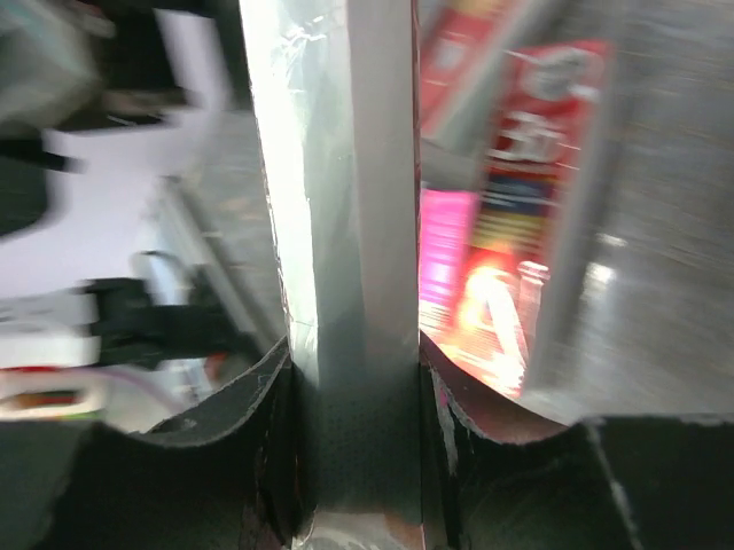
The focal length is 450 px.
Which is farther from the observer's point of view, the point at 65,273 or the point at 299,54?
the point at 65,273

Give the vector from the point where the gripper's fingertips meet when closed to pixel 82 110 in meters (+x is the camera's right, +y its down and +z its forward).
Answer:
(-0.118, -0.091, 0.039)

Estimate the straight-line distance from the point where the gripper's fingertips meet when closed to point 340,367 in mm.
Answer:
40

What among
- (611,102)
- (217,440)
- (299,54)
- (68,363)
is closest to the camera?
(217,440)

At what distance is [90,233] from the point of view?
70.9 centimetres

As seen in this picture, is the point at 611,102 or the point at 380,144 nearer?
the point at 380,144

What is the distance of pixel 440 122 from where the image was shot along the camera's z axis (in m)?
0.297

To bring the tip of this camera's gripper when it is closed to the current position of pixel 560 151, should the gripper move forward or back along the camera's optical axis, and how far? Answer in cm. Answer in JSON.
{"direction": "forward", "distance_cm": 9.1}

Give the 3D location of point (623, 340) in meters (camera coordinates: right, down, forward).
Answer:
(0.142, 0.036, 0.245)

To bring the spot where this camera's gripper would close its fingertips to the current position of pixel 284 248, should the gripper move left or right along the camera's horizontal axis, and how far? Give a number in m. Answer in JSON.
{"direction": "left", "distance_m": 0.018}

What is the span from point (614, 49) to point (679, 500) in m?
0.301

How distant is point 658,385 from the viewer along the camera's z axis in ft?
0.759

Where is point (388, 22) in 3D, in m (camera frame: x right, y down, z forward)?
(0.005, -0.054, 0.095)

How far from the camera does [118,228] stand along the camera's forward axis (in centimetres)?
73.2

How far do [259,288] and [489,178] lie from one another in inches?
12.12

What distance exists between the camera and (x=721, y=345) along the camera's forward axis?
0.706ft

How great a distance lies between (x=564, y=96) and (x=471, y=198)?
0.074 meters

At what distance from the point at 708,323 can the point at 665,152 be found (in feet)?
0.302

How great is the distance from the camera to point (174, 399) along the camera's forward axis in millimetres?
615

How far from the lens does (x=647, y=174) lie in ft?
0.798

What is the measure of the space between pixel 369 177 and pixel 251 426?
58 millimetres

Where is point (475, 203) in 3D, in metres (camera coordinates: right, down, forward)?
(0.067, -0.044, 0.273)

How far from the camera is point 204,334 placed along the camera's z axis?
0.508m

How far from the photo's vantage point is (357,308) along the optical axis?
107mm

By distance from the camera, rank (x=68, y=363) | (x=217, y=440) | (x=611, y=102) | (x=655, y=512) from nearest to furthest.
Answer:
(x=655, y=512)
(x=217, y=440)
(x=611, y=102)
(x=68, y=363)

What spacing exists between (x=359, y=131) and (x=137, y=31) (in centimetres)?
18.0

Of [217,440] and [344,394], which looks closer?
[217,440]
